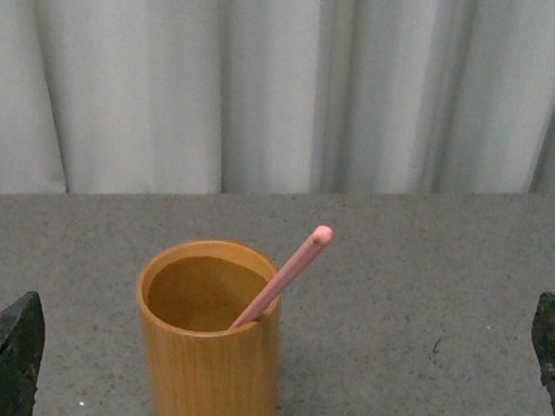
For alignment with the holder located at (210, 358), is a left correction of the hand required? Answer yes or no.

yes

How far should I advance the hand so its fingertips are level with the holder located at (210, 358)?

around 0.15 m

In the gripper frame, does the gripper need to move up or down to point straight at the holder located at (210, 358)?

down

